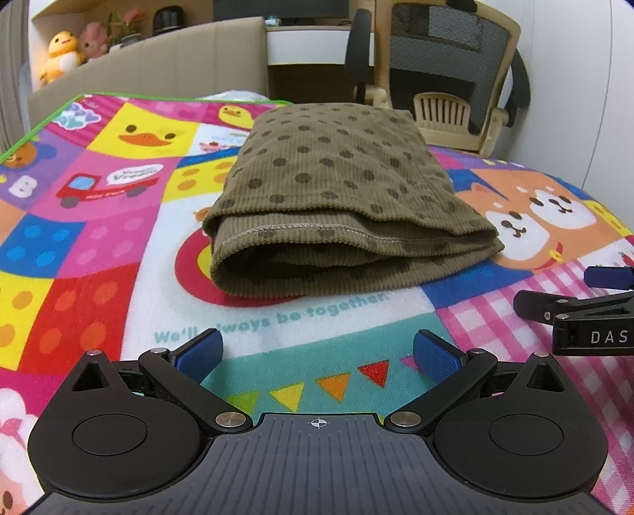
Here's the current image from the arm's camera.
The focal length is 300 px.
**Q: distance between the white desk at 309,44 and the colourful play mat at 99,246 in centimeters? Roughly is fine. Digits only.**
112

**Check whether the distance from the camera to the white desk at 309,44 exceeds 54 centimeters. (Y/N)**
Y.

**How far does the surface at 409,68 sit from the surface at 388,244 in centimeters? Roughly is fine. Digits only.**
82

**I'm trying to tell which is farther from the camera, the surface at 224,61 or the colourful play mat at 99,246.**
surface at 224,61

**Quick check: how far is the surface at 364,139 from the surface at 257,234 in centimeters? Roughly is fine. Digits only.**
14

**What's the distance from my viewpoint to the surface at 311,468 in centimeters? Roughly is fine. Digits only.**
5

**Identify whichever of the surface at 364,139 and the surface at 409,68 lies farther from the camera.**
surface at 409,68

**i need the depth for the surface at 388,244
Answer in centimeters. Roughly is fine. Digits only.**
18

